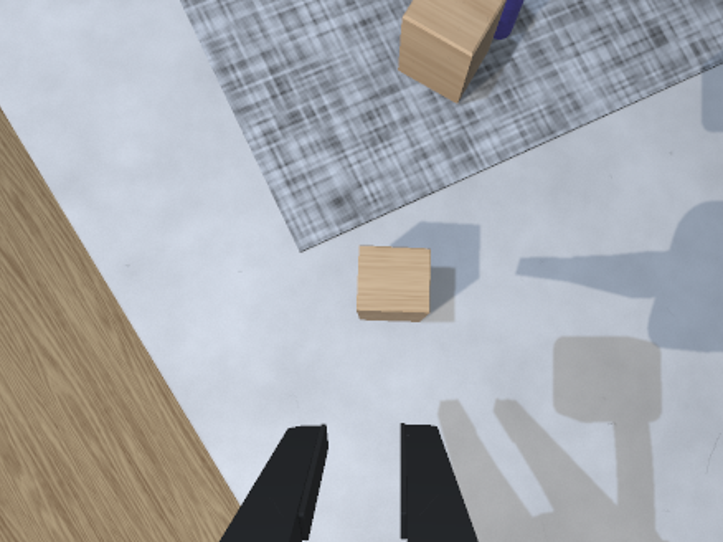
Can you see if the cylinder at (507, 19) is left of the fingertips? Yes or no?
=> no
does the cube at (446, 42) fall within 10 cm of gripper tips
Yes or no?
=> no
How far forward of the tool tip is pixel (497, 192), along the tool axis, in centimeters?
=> around 17.5 cm
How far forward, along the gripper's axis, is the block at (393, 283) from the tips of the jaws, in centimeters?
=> around 9.9 cm
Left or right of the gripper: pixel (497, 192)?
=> right
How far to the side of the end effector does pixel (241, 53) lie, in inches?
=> left: 3.3 in
